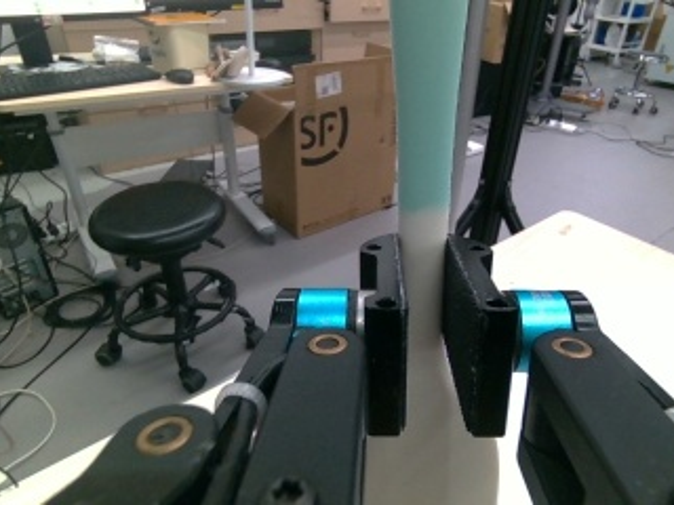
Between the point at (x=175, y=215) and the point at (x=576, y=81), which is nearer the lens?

The point at (x=175, y=215)

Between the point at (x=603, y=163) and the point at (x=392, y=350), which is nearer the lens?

The point at (x=392, y=350)

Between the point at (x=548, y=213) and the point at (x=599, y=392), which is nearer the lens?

The point at (x=599, y=392)

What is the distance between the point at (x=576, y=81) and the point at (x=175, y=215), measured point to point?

14.2 feet

